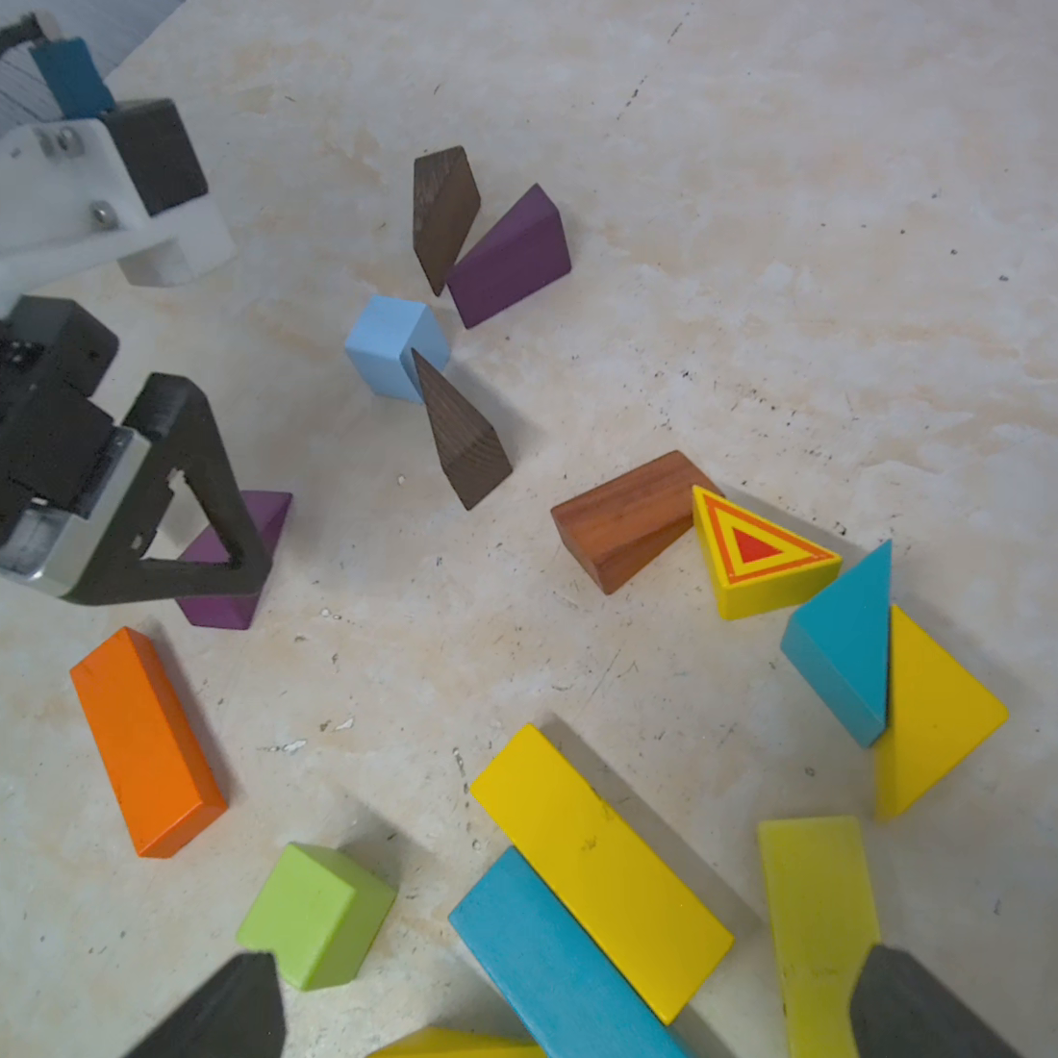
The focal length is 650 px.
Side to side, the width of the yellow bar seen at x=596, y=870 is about 2.9 centimetres.
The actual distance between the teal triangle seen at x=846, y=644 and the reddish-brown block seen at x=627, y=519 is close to 8.4 centimetres.
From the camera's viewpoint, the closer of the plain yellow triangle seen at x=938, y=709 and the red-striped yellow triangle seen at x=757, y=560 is the plain yellow triangle.
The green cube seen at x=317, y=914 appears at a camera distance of 19.3 centimetres.
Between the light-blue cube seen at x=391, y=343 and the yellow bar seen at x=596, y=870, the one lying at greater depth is the light-blue cube.
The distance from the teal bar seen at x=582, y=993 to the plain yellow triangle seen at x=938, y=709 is 12.6 centimetres.
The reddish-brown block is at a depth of 23.3 centimetres.
